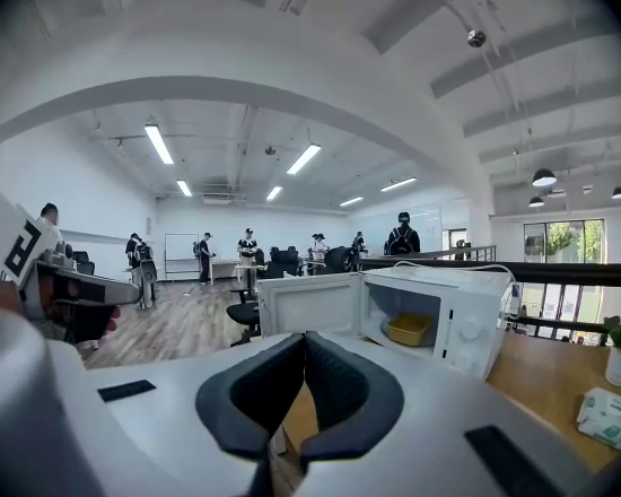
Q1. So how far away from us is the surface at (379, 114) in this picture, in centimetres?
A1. About 131.5cm from the camera.

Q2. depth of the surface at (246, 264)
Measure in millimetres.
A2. The depth is 3838mm.

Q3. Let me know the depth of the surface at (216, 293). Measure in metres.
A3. 4.007m or so.

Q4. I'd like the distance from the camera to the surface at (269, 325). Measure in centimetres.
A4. The surface at (269, 325) sits about 49.9cm away.

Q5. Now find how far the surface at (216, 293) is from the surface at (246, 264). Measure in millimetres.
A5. Best guess: 1229mm.

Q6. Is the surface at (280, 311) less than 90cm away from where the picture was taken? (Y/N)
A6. Y

